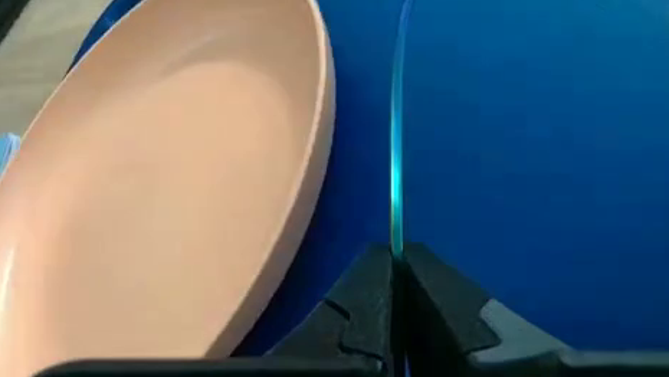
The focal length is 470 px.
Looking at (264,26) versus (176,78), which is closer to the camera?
(264,26)

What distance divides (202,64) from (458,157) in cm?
18.0

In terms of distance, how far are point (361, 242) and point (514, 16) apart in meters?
0.110

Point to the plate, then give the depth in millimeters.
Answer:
(157,193), 256 millimeters

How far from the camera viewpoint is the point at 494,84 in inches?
7.01

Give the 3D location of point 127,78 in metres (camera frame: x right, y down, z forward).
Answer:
(-0.135, -0.072, 0.308)

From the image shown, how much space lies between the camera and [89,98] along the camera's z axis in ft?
1.000

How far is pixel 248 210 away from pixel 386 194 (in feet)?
0.223

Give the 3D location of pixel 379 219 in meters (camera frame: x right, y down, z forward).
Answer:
(0.018, 0.012, 0.183)

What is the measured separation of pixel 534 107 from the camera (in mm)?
166

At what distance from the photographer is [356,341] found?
6.1cm

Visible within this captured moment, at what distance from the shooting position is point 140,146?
0.282 metres

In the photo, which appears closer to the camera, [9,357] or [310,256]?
[310,256]

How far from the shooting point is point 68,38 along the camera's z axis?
426 mm

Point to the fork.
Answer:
(397,135)

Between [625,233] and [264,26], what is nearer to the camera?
[625,233]

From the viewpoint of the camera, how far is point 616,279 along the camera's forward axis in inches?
5.20

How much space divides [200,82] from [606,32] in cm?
21.1

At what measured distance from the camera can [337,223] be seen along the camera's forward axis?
0.192 meters
